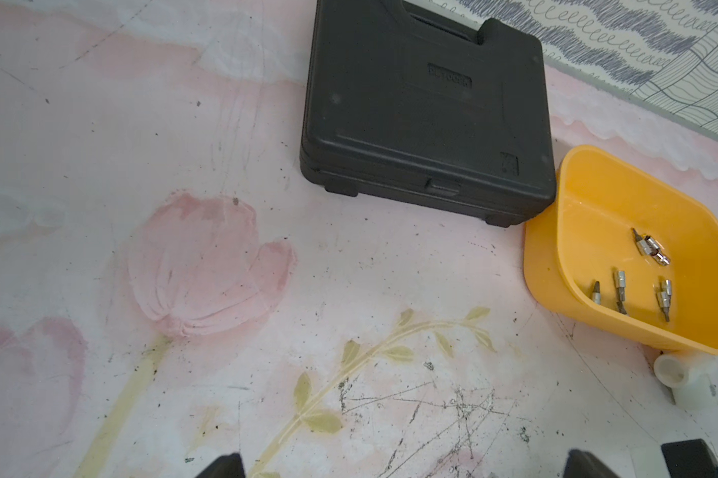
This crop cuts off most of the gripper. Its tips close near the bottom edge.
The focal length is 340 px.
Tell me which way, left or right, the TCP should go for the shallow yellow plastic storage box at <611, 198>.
Horizontally, the shallow yellow plastic storage box at <611, 198> is offset from the gripper to the right.
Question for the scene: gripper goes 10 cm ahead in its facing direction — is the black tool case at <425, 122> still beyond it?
Yes
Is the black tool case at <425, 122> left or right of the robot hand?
To grasp the black tool case at <425, 122>, the jaws have to slide right.
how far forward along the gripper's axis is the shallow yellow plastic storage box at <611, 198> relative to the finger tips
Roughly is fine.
To be level with the shallow yellow plastic storage box at <611, 198>, the gripper must still advance 0.33 m.
